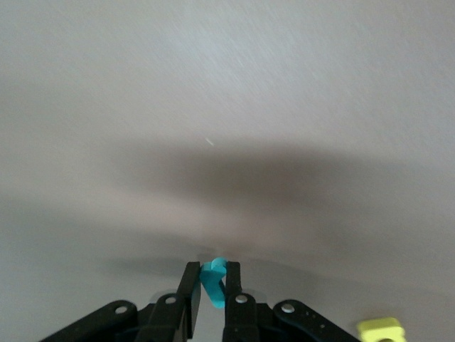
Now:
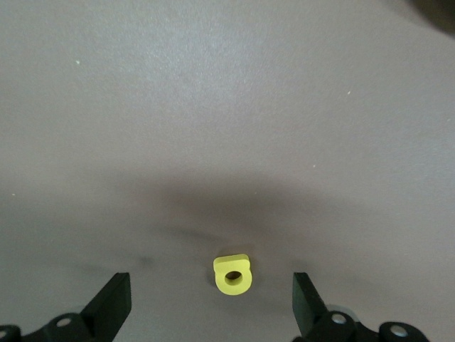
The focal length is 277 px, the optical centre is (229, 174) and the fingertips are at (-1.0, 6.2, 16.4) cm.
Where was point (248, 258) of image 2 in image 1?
[398, 325]
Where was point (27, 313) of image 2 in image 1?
out of view
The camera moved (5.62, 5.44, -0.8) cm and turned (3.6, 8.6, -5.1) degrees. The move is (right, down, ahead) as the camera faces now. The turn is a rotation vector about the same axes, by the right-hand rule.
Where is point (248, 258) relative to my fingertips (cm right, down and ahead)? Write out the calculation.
Match in image 1: (398, 325)
Lens distortion: small
With the camera's turn undone = (398, 325) rotated by (-3.6, -8.6, 5.1) degrees = (337, 349)
Parallax in y = 349 − 258 = 91 px
Pixels from centre = 349 − 174 = 175 px
Depth = (focal length × move down − pixels from centre × move ahead) ÷ parallax = (277 × 5.44 − 175 × (-0.8)) ÷ 91 = (1506.88 − (-140)) ÷ 91 = 1646.88 ÷ 91 = 18.1 cm
Right of the camera = (x − centre x) × depth ÷ focal length = (248 − 229) × 18.1 ÷ 277 = 1.2 cm
Down from the camera = (y − centre y) × depth ÷ focal length = (258 − 174) × 18.1 ÷ 277 = 5.5 cm
Offset = (right, down, depth) − fingertips = (1.2, 5.5, 18.1) − (-1.0, 6.2, 16.4) = (2.2, -0.7, 1.7) cm
Would closing now pinch that exact spot? no
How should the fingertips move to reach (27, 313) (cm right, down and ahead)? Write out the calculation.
Match in image 1: out of view, so can't triangulate
Estimated depth ≈ 18.4 cm
Right of the camera ≈ -13.6 cm
Down from the camera ≈ 9.4 cm
Offset = (right, down, depth) − fingertips = (-13.6, 9.4, 18.4) − (-1.0, 6.2, 16.4) = (-12.6, 3.2, 2.0) cm
Would closing now pinch that exact spot? no
